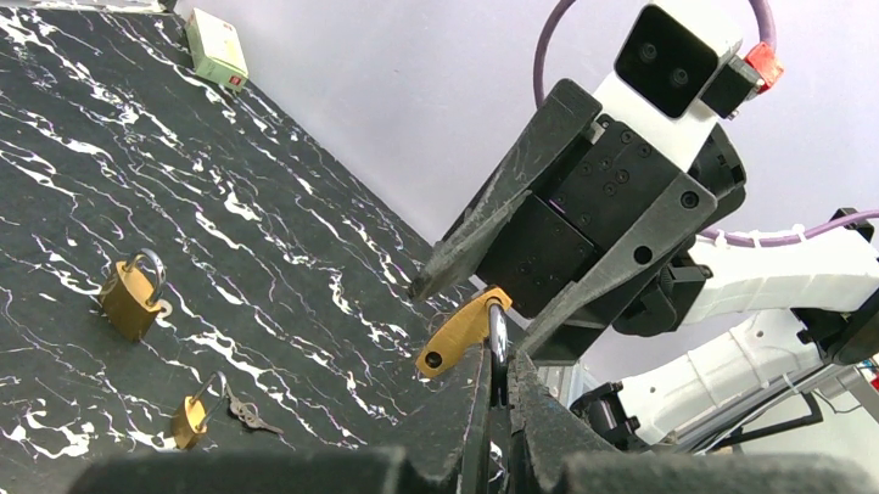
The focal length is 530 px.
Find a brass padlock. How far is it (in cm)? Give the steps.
Pixel: (127, 297)
Opposite edges: (111, 275), (161, 309)
Span in the image = sqrt((161 - 111)^2 + (309 - 275)^2) = 60 px
True span ≈ 4.4 cm
Depth = focal length * true span / span in the image = 530 * 4.4 / 60 = 38.9 cm
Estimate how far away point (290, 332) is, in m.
0.511
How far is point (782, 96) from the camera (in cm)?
67.4
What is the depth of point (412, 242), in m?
0.779
